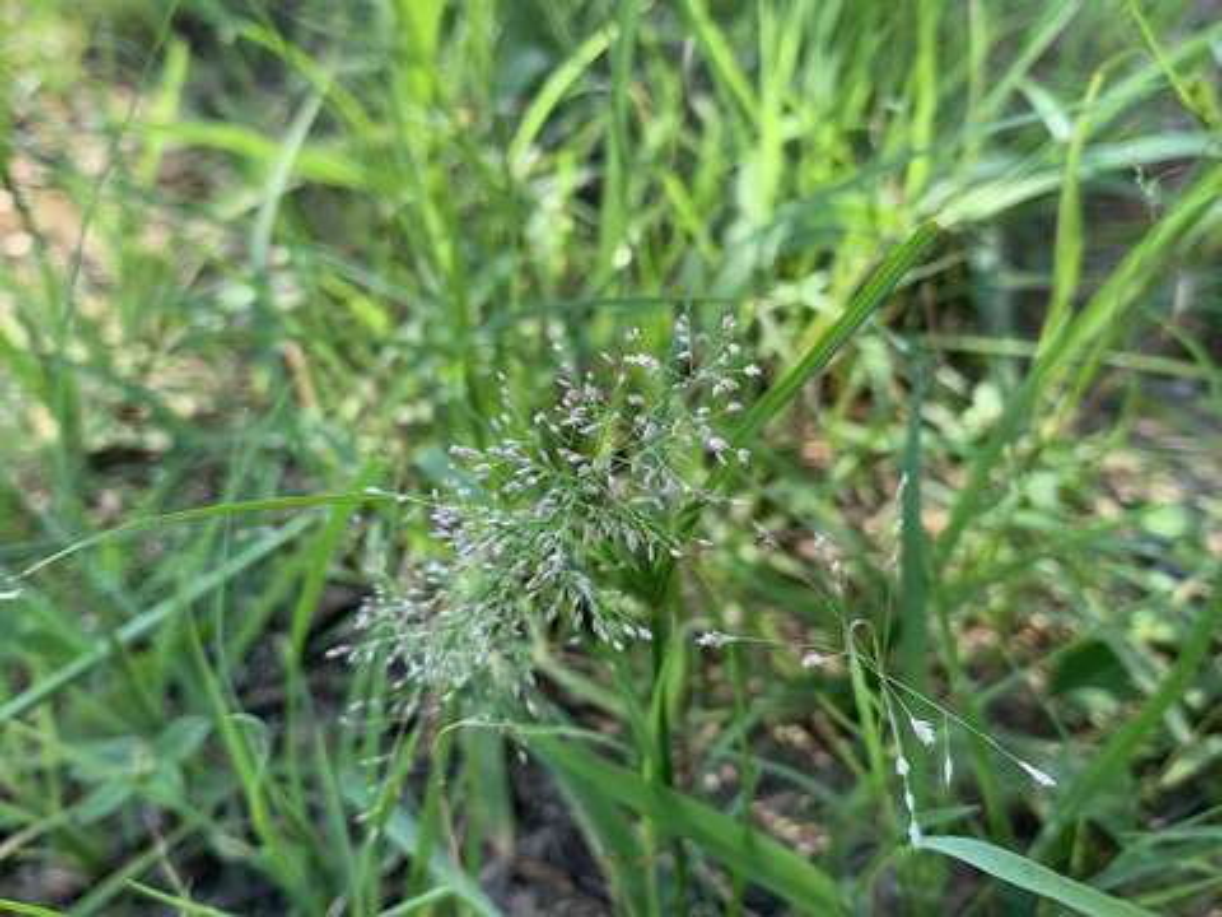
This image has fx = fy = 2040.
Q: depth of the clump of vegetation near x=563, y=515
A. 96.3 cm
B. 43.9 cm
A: B
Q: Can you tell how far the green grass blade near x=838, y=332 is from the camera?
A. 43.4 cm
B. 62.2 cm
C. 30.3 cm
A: A
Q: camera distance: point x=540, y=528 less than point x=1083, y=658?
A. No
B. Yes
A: B
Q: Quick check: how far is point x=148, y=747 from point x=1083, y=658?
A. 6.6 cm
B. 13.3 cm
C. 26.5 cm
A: C
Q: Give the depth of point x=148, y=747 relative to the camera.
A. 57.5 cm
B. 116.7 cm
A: A
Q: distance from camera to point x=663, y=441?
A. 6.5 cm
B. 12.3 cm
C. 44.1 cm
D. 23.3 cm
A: C
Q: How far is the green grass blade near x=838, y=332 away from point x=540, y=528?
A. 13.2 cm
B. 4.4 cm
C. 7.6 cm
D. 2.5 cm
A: C
